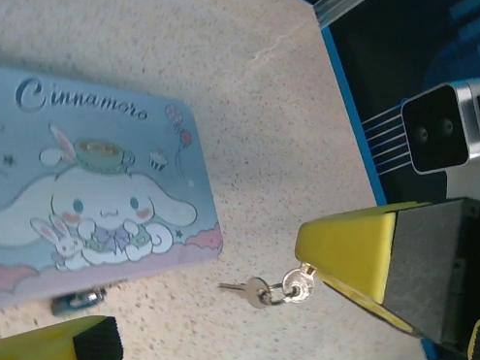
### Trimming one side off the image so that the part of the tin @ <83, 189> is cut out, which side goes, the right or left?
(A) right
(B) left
B

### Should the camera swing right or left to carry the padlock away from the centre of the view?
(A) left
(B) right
B

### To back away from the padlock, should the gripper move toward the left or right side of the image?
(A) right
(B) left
A

